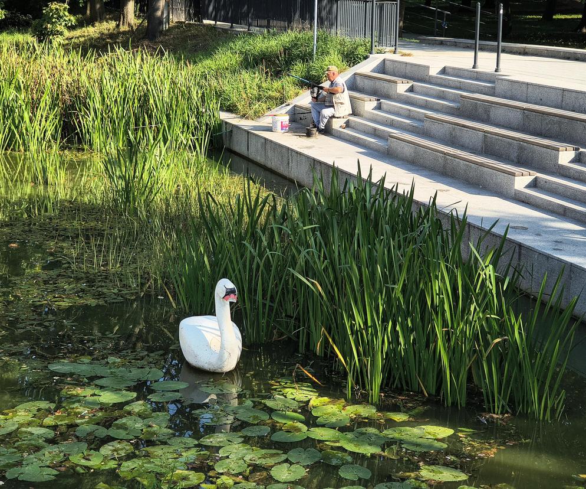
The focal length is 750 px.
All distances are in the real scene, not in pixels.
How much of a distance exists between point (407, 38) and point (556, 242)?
17592 mm

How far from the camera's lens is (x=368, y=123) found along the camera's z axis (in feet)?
42.5

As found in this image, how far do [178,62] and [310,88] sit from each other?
5.79 m

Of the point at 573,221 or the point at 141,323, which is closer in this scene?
the point at 141,323

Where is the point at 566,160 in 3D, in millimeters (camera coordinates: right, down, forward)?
(3264, -996, 8992)

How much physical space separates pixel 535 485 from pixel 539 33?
25602 millimetres

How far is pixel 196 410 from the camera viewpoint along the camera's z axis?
15.0 feet

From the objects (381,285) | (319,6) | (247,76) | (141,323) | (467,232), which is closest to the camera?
(381,285)

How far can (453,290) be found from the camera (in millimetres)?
5012

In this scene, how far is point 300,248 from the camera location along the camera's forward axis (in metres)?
5.17

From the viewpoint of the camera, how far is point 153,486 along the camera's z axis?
3488 mm

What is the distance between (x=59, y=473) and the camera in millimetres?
3740

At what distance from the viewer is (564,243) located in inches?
271

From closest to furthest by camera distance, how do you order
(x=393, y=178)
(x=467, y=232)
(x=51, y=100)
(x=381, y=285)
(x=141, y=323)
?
(x=381, y=285), (x=141, y=323), (x=467, y=232), (x=393, y=178), (x=51, y=100)

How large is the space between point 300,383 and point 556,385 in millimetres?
1604

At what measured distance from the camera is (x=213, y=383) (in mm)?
4973

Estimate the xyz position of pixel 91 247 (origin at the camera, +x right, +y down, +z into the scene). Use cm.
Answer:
(-202, 3, 754)

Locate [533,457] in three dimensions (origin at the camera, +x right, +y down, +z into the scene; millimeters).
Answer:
(1307, 1154, 4086)

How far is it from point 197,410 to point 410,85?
10.4m

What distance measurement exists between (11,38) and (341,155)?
2104 centimetres

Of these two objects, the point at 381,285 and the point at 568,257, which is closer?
the point at 381,285

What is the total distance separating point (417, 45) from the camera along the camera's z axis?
1964 centimetres
